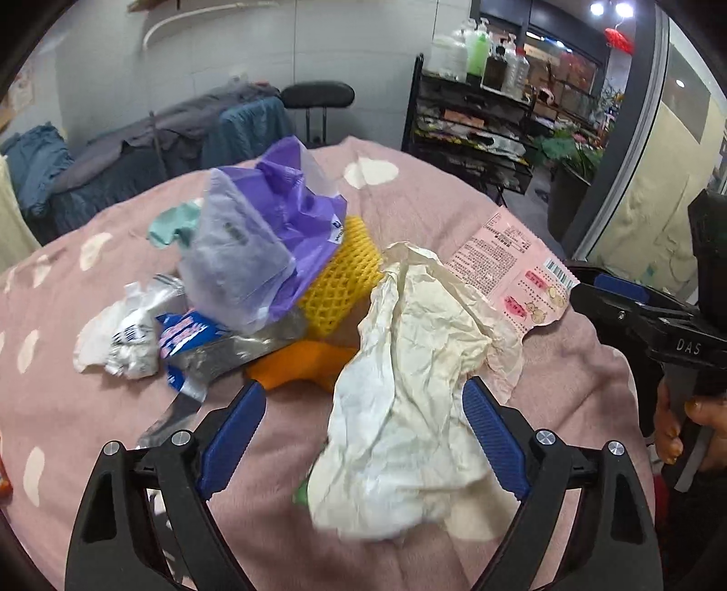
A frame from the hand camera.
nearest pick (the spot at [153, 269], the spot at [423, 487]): the spot at [423, 487]
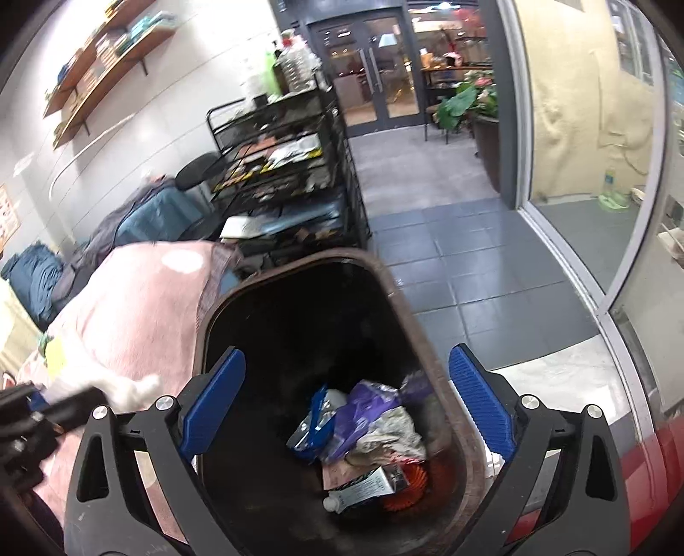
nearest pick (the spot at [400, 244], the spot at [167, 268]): the spot at [167, 268]
